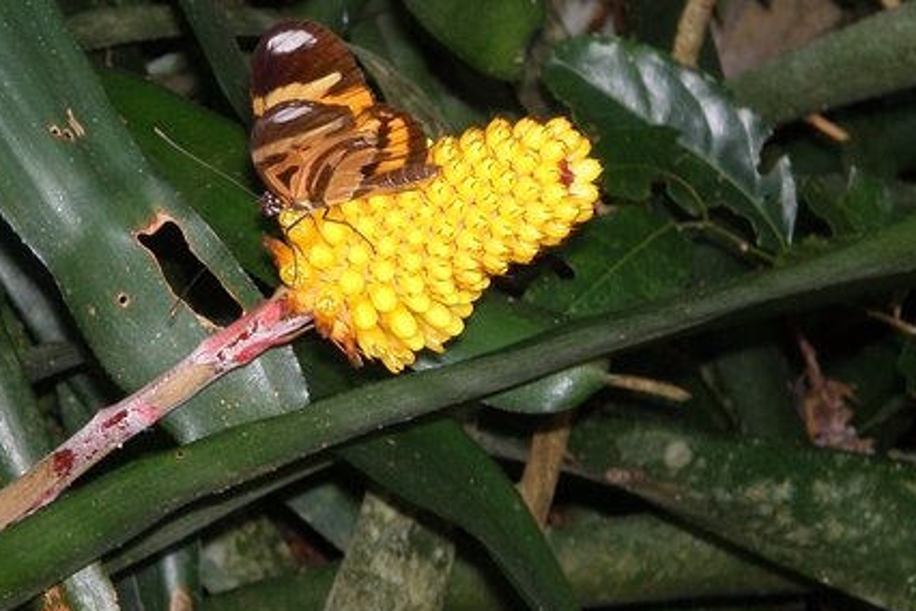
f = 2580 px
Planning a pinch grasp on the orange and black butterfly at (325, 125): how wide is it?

Approximately 3.6 centimetres

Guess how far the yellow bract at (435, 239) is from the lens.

Approximately 46.2 centimetres

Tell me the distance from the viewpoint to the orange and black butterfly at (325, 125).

Approximately 47.2 centimetres

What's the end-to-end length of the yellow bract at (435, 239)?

Approximately 6.0 centimetres

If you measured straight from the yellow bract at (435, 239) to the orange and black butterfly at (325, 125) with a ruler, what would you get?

Approximately 3.0 centimetres

